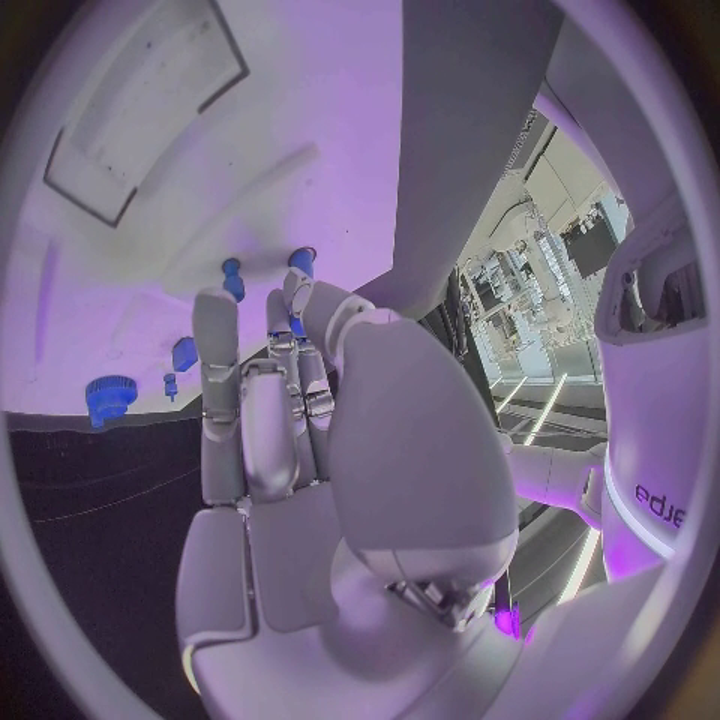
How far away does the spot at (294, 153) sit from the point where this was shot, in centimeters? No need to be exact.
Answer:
8 cm.
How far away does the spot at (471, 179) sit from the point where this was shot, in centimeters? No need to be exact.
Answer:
14 cm.
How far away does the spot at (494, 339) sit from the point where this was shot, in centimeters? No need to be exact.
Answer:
294 cm.
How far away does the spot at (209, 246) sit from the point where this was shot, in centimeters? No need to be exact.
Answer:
9 cm.
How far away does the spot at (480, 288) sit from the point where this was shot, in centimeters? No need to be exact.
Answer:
291 cm.
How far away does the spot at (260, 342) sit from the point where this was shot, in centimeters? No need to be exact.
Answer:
22 cm.
